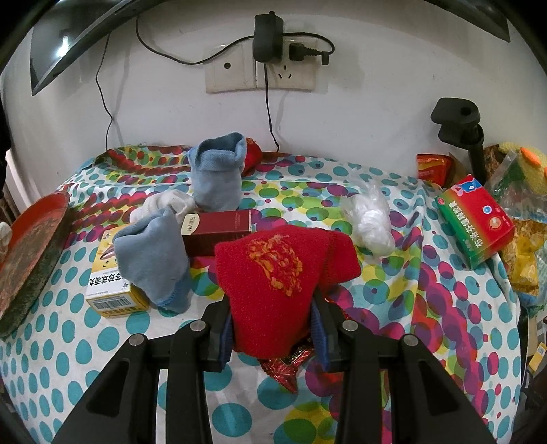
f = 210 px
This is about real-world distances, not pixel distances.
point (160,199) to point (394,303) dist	0.22 meters
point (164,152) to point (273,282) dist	0.37 meters
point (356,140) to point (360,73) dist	0.11 meters
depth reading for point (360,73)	0.22 meters
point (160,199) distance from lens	0.18 meters
